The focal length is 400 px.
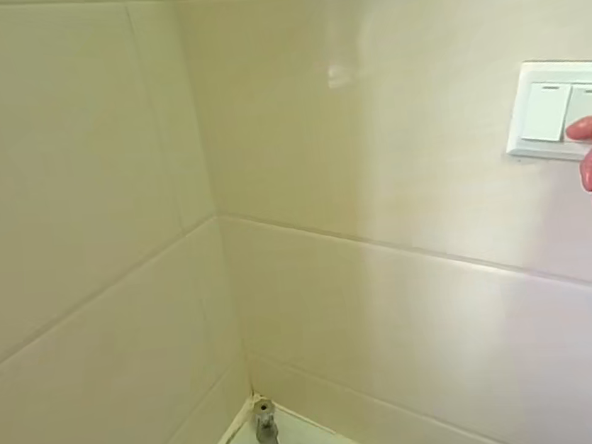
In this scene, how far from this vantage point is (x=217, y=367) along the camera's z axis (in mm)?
744

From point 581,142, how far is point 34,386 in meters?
0.651

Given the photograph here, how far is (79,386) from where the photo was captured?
56.1cm

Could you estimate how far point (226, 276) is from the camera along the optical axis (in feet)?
2.324

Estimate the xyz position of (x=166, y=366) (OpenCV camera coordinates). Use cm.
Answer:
(-21.5, 24.2, 67.8)

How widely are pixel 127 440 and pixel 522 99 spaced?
0.717 meters

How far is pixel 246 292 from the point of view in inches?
29.32

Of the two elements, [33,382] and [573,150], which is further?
[33,382]

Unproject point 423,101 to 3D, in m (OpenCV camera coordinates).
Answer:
(0.150, -0.142, 0.459)

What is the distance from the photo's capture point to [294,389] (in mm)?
975

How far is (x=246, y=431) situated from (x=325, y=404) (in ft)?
0.853

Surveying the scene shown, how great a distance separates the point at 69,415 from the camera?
0.554 metres

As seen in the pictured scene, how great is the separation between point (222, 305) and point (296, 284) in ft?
0.500

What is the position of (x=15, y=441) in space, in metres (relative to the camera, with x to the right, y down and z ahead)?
(-0.329, 0.259, 0.487)

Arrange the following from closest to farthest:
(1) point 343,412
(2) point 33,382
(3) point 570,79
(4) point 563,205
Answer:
1. (3) point 570,79
2. (4) point 563,205
3. (2) point 33,382
4. (1) point 343,412

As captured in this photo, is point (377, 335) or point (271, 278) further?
point (271, 278)

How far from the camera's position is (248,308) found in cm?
75.6

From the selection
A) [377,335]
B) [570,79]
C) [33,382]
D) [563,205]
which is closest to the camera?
[570,79]

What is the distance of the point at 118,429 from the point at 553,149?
697 millimetres

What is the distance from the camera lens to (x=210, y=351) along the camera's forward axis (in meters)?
0.731

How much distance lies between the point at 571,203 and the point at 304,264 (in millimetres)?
463

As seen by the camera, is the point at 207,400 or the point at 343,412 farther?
the point at 343,412

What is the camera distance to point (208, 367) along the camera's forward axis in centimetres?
73.3
